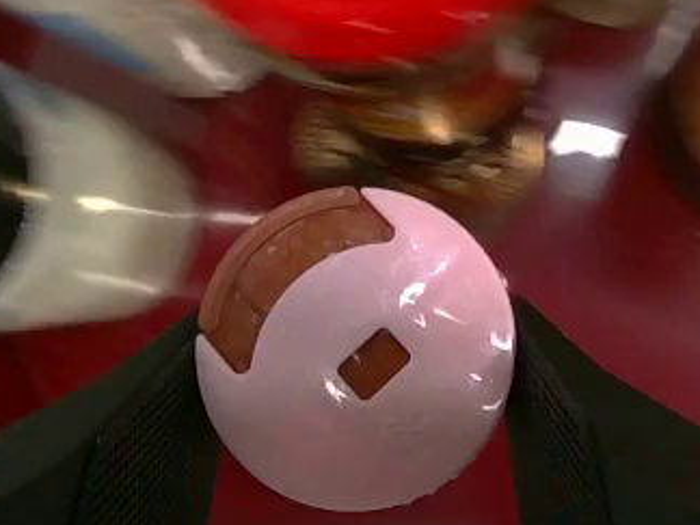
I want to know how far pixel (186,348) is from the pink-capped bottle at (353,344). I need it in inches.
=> approximately 0.9 in
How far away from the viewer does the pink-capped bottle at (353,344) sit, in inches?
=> approximately 4.6 in
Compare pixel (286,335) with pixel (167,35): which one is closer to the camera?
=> pixel (286,335)
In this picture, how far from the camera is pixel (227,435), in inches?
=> approximately 4.8 in
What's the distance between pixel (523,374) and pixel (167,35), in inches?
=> approximately 5.4 in
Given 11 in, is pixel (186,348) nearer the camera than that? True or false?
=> true
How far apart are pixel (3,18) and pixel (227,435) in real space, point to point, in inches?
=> approximately 8.1 in
